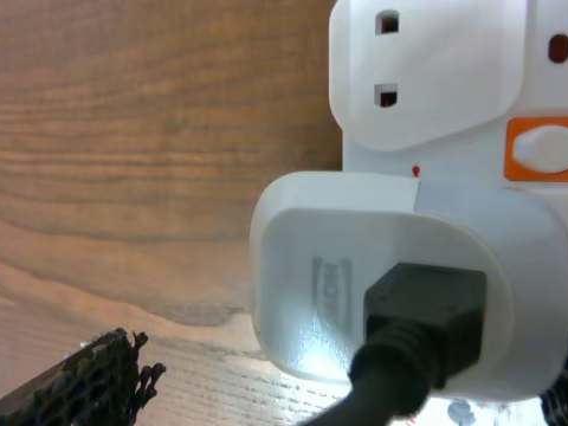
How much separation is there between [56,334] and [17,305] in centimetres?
3.3

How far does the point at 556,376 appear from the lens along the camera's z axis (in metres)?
0.067

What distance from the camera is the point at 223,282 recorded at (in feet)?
0.546

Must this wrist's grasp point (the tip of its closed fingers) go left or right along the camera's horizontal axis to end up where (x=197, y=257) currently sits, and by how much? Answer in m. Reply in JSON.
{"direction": "left", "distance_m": 0.045}

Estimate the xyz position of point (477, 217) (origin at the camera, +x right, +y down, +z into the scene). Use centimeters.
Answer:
(3.6, 0.1, 6.9)

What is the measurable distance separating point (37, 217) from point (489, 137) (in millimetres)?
219

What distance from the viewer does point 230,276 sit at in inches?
6.48

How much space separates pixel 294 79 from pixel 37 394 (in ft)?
0.387

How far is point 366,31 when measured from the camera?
10.0cm

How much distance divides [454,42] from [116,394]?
0.116 metres

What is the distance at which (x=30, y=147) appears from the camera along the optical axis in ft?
0.685

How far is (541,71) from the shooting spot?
0.086 metres

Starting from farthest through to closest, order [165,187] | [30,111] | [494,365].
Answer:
[30,111] > [165,187] > [494,365]

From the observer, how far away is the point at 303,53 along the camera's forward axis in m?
0.139

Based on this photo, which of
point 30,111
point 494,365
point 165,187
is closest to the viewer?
point 494,365

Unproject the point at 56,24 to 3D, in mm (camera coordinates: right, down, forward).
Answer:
(-108, -90, 190)

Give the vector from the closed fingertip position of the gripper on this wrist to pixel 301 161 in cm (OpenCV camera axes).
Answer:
(-0.1, -5.4, 5.0)

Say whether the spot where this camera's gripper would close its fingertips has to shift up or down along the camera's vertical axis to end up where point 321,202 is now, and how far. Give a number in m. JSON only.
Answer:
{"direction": "up", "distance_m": 0.037}

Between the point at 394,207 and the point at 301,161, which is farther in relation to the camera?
the point at 301,161

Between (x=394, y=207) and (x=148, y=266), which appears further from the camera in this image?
(x=148, y=266)

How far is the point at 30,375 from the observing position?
23.3 cm

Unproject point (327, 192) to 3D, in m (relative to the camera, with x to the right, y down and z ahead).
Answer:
(0.009, -0.004, 0.082)

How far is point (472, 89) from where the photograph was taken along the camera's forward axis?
0.090 meters

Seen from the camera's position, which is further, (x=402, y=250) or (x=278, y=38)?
(x=278, y=38)

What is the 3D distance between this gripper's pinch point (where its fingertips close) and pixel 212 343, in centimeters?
9.1

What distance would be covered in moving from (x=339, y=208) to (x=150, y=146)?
0.400ft

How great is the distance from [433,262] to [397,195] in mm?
15
